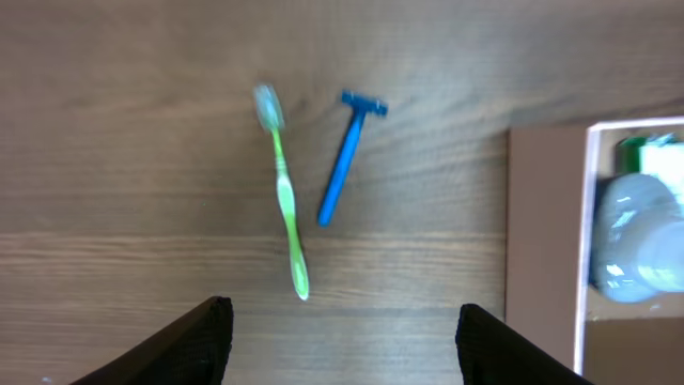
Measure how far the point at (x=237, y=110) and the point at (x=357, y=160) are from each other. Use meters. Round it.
0.11 m
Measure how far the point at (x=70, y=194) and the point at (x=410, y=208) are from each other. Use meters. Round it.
0.31 m
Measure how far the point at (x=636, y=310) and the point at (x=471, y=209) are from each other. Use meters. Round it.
0.19 m
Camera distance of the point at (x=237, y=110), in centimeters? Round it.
30 cm
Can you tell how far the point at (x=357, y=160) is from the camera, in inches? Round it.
12 in
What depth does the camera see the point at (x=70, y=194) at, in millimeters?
309 mm
